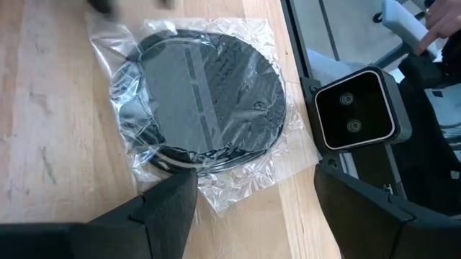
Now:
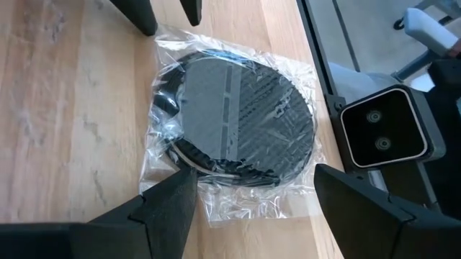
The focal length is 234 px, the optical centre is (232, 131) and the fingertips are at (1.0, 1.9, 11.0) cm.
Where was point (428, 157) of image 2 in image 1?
[395, 138]
